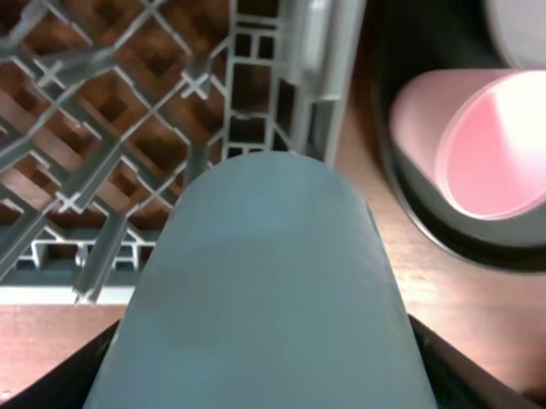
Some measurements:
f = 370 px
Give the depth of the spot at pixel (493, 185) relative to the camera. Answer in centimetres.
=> 19.7 centimetres
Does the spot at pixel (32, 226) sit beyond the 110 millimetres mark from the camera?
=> yes
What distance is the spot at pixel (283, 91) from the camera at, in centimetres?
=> 22.8 centimetres
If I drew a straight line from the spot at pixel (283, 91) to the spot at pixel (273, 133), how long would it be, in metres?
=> 0.027 metres
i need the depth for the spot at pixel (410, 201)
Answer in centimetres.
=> 27.2 centimetres
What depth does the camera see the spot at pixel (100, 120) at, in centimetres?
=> 22.8 centimetres
